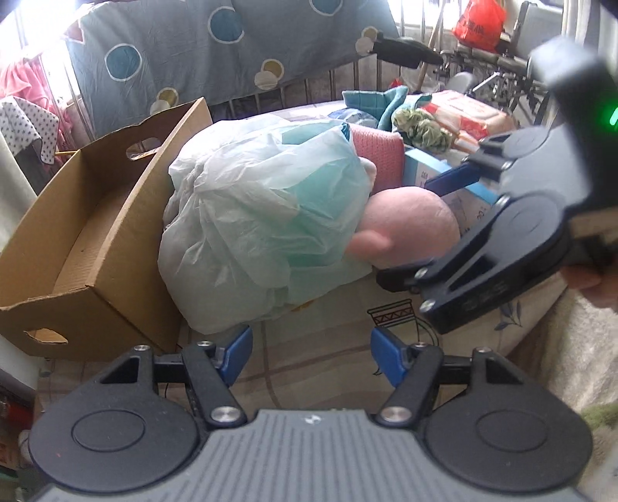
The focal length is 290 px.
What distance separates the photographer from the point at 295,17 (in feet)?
3.470

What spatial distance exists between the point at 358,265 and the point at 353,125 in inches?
6.73

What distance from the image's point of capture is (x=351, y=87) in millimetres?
1480

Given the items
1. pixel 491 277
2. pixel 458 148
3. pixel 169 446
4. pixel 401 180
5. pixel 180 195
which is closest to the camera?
pixel 169 446

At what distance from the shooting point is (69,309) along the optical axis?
15.8cm

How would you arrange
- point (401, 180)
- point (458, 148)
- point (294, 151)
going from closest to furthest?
1. point (294, 151)
2. point (401, 180)
3. point (458, 148)

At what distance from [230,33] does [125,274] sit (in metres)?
1.464

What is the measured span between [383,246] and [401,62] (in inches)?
48.08

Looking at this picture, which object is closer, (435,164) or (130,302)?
(130,302)

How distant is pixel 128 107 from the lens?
116.3 centimetres

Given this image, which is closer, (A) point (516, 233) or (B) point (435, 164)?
(A) point (516, 233)

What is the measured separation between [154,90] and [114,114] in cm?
27.7

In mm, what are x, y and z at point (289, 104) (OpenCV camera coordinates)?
(-133, -925, 1495)

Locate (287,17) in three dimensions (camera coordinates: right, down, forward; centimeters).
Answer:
(-12.8, -123.4, 104.9)

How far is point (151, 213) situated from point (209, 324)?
11.3 centimetres

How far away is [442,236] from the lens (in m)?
0.194

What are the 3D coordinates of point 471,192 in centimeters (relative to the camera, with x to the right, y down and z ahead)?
(13.8, -6.1, 21.9)

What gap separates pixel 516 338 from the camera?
0.219 metres

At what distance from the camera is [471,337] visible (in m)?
0.220

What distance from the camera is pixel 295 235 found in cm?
18.5

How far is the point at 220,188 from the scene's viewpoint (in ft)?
0.582

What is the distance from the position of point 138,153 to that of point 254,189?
1.467ft

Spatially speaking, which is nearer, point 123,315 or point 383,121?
point 123,315
